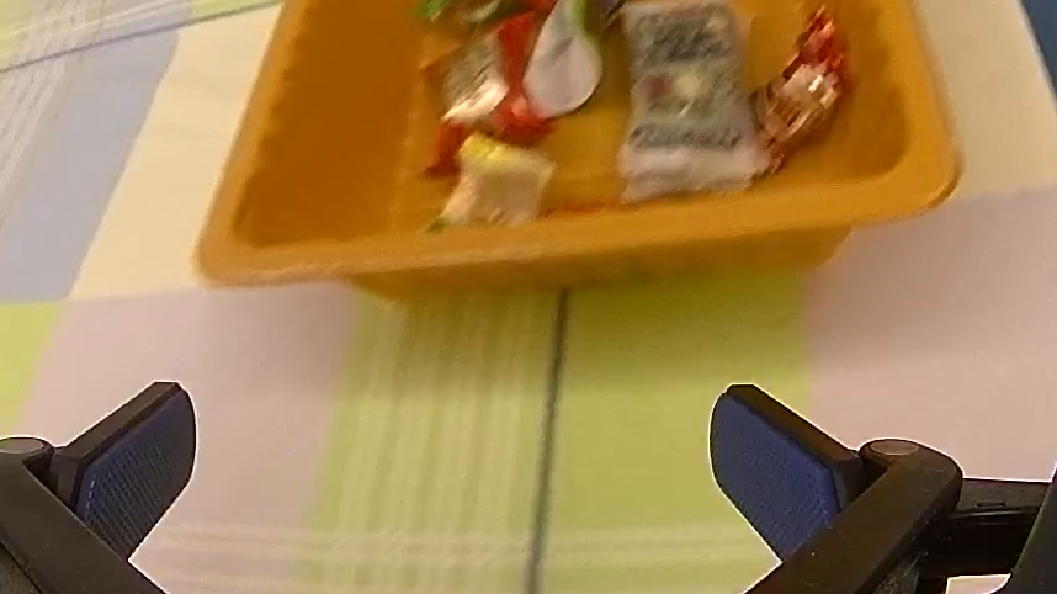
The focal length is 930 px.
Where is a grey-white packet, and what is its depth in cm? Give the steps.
Position in the image: (683, 95)
Edge pixels: (629, 102), (746, 88)
Size in pixels = √((746 − 629)² + (102 − 88)²) = 118 px
True size ≈ 3.9 cm
Distance from the camera = focal length × true size ÷ size in pixels = 930 × 3.9 ÷ 118 = 30.7 cm
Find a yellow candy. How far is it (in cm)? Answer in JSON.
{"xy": [498, 179], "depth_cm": 30.3}
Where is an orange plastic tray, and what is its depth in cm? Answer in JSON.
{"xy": [270, 213], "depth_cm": 28.9}
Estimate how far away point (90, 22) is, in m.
0.525
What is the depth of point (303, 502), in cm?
27.7
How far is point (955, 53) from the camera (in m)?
0.297
